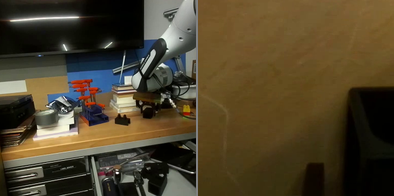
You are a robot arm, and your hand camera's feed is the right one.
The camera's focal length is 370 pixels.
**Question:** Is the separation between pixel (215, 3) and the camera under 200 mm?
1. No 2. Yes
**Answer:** 2. Yes

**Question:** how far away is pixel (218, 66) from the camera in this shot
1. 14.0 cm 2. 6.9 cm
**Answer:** 1. 14.0 cm

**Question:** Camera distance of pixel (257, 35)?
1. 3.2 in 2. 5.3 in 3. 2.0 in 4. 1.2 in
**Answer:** 2. 5.3 in

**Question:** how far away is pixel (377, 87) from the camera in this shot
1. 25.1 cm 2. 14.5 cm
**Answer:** 2. 14.5 cm

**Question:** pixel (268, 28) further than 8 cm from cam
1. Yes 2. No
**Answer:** 1. Yes

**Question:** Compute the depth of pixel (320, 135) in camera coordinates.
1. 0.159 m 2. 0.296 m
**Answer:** 1. 0.159 m

